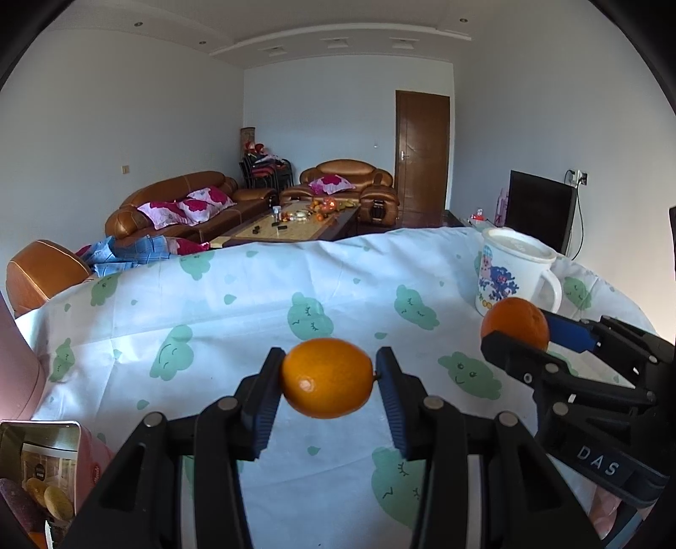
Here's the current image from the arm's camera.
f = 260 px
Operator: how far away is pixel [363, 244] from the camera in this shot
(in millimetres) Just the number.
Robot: 322
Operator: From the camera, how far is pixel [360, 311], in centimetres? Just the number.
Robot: 28.2
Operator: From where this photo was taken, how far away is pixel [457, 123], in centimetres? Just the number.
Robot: 304.3
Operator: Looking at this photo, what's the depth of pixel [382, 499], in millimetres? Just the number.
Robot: 113
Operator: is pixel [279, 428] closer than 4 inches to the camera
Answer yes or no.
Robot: No
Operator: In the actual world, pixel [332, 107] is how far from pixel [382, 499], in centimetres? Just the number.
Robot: 442.7
